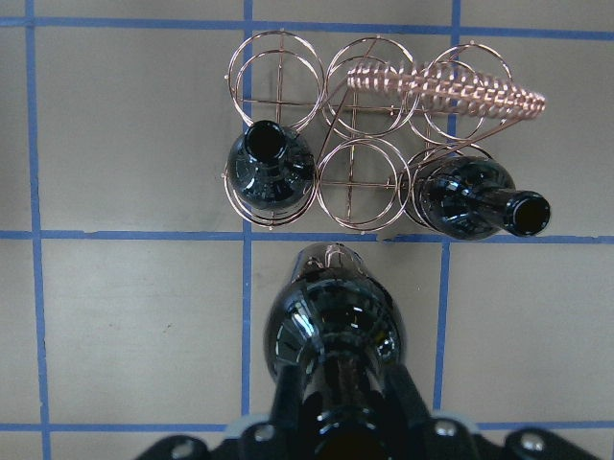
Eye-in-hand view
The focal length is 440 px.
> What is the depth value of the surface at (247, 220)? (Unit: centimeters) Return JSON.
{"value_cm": 52.0}
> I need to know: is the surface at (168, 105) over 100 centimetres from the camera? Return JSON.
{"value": false}
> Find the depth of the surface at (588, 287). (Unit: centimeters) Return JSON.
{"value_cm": 54.3}
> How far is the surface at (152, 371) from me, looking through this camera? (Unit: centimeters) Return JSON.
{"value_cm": 53.6}
